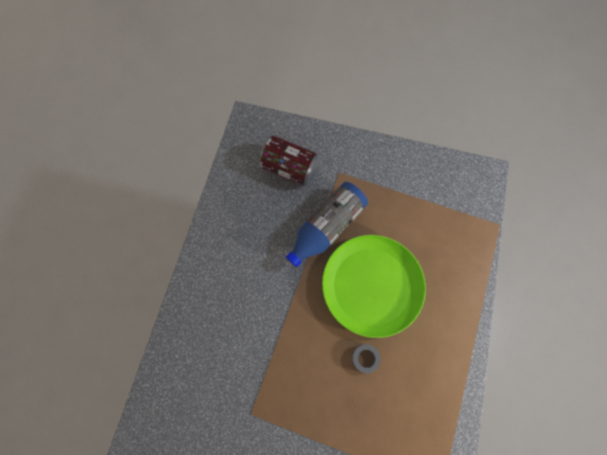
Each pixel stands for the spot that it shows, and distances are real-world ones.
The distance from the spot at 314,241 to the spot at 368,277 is 5.4 inches.
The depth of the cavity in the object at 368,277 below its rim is 0.9 inches.
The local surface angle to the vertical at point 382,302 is 90°.
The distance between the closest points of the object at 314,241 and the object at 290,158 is 2.1 inches.
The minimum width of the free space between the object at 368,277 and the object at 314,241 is 0.6 inches.
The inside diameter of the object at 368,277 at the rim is 7.6 inches.
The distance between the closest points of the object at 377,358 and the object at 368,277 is 0.6 inches.
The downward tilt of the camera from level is 72°.
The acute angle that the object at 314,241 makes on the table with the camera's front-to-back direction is 43°.
